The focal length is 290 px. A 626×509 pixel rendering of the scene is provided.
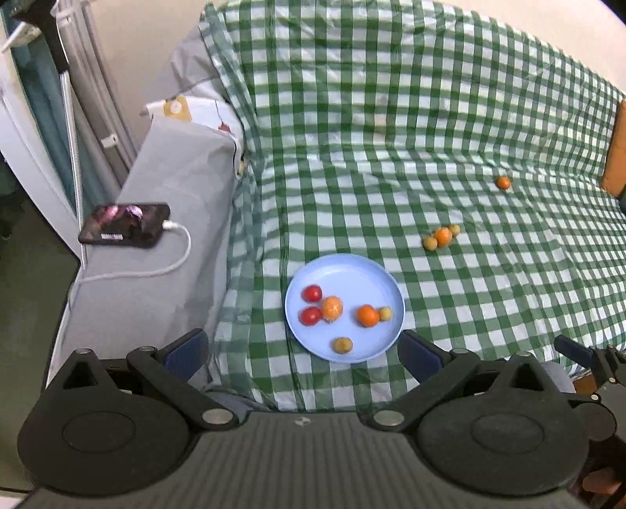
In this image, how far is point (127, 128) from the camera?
0.834 metres

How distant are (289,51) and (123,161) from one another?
0.581 meters

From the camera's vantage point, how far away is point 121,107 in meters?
0.771

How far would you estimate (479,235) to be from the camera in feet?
1.860

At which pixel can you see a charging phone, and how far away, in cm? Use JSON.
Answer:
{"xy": [125, 225], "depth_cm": 36.4}

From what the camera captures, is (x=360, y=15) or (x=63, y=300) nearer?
(x=360, y=15)

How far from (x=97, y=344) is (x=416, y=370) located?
0.349 meters

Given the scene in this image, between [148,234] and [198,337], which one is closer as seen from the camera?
[198,337]

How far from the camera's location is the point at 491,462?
0.037 m

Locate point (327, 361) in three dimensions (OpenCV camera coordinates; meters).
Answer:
(0.035, 0.155, 0.428)

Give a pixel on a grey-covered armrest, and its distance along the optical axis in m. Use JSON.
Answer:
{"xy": [157, 250], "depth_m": 0.364}

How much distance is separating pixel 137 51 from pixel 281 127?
60.2cm

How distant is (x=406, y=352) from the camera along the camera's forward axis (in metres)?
0.125

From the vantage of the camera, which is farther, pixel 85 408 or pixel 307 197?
pixel 307 197

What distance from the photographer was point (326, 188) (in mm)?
639

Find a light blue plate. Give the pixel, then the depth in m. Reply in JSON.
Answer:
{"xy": [351, 275], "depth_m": 0.512}

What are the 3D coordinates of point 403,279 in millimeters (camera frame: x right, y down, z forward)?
(181, 35, 514)

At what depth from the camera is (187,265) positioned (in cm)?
39.1

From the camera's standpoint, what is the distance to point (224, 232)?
547 mm

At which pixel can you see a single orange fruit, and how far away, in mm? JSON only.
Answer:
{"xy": [504, 181], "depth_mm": 635}

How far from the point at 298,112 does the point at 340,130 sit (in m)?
0.119
